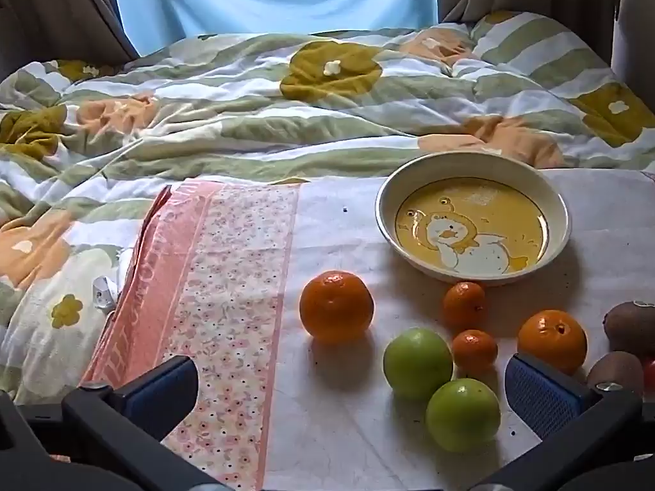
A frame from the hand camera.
How wide should I open the fingers to get around the orange fruit seen at (334, 307) (centimeters)? Reply in plain English.
Answer: Looks like 6.2 centimetres.
Any idea how far the orange fruit seen at (334, 307) is from the kiwi seen at (638, 327) (centimeters)? Reply in plain English.
Answer: roughly 25.7 centimetres
Find the depth of the kiwi seen at (638, 327). Answer in centimeters. Reply in plain English.
Answer: 34.7 centimetres.
